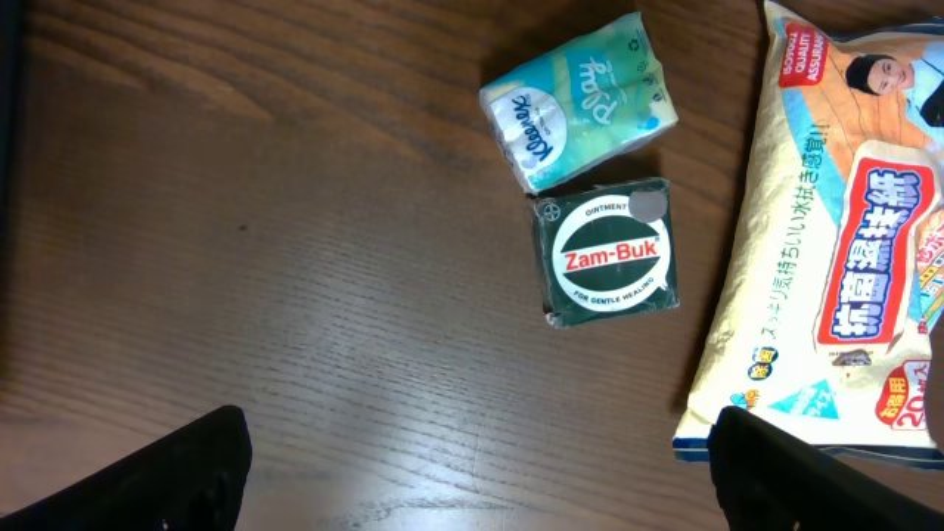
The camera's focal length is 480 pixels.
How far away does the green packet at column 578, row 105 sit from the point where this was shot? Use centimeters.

20.3 cm.

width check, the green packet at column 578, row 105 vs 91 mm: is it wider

No.

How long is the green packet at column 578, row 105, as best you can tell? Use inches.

3.0 in.

